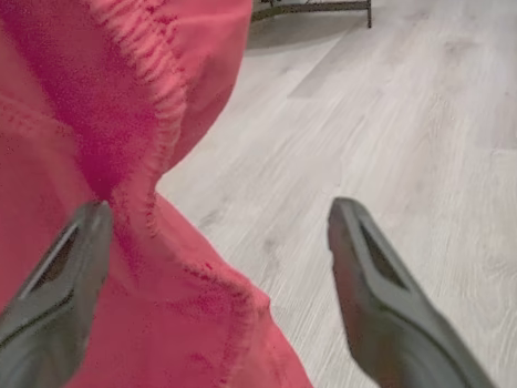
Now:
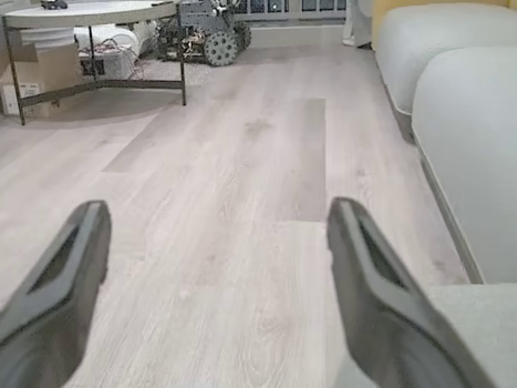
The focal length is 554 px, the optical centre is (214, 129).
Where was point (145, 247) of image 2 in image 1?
[342, 173]
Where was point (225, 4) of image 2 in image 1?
out of view
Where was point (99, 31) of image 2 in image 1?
out of view
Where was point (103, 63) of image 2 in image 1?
out of view
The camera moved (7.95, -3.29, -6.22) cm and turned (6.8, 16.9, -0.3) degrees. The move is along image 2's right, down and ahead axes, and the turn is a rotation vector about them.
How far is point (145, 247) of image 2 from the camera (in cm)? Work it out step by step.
Match in image 1: (342, 173)
Lens distortion: small
Without the rotation = (342, 173) rotated by (-6.8, -16.9, 0.3) degrees = (176, 239)
Disparity in x = 176 − 145 = 31 px
Pixels from centre = 176 − 214 = -38 px
Depth = (focal length × move right − pixels from centre × move ahead) ÷ disparity = (554 × 7.95 − (-38) × (-6.22)) ÷ 31 = (4404.3 − 236.36) ÷ 31 = 4167.94 ÷ 31 = 134.4 cm
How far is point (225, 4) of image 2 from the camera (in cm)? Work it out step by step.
Match in image 1: out of view, so can't triangulate
Depth by eye ≈ 330.8 cm
